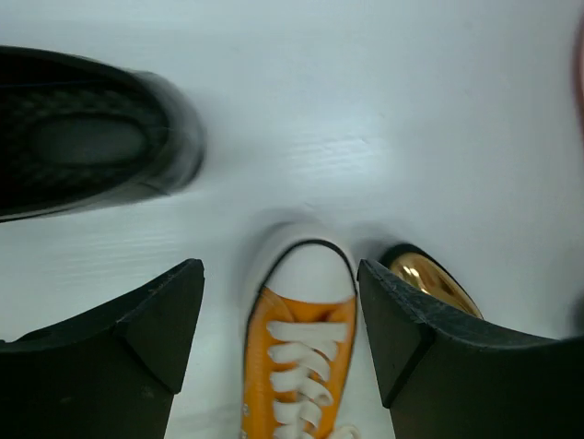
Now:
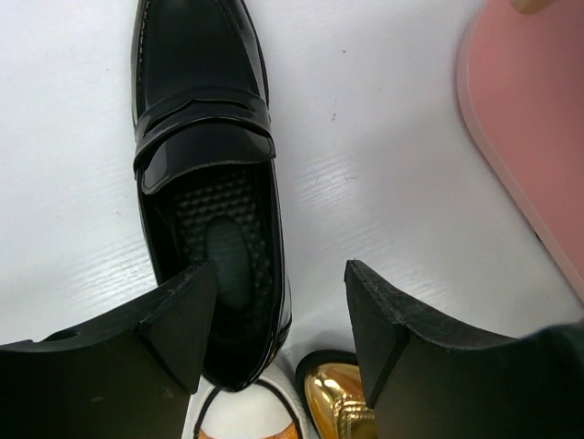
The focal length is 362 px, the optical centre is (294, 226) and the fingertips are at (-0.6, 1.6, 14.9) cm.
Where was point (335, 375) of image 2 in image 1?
[417, 263]
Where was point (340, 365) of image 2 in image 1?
[422, 258]
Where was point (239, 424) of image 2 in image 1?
[310, 284]
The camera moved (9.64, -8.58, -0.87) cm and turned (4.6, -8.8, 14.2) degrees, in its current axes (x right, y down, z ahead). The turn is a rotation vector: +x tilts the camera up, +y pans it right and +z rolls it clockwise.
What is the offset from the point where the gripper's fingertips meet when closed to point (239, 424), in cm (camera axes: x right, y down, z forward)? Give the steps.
In image 1: (310, 284)
Lens distortion: small
Without the rotation = (310, 284) rotated by (-4.6, 8.8, -14.2) degrees = (385, 303)
Shift in x = 385 - 239 = 146 px
Pixels from centre = 385 - 294 = 91 px
Depth = (focal length * move right - pixels from centre * move ahead) / shift = (362 * 9.64 - 91 * (-0.87)) / 146 = (3489.68 - (-79.17)) / 146 = 3568.85 / 146 = 24.4 cm
Right of the camera ≈ -3.7 cm
Down from the camera ≈ 13.5 cm
From the fingertips = (right, down, depth) - fingertips = (-3.7, 13.5, 24.4) - (-0.6, 1.6, 14.9) = (-3.1, 11.9, 9.5) cm
Between the fingers? no
